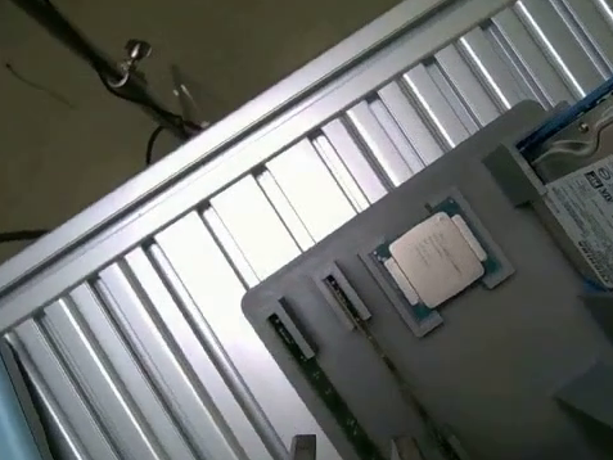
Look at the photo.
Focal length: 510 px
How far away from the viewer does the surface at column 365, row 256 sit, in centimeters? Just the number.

27.7

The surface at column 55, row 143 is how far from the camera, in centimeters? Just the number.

123.6

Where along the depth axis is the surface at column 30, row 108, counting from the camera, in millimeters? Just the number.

1257

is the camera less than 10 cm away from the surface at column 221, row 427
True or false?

false

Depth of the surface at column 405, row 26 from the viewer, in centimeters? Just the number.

30.4

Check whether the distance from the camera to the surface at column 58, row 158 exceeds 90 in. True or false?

false

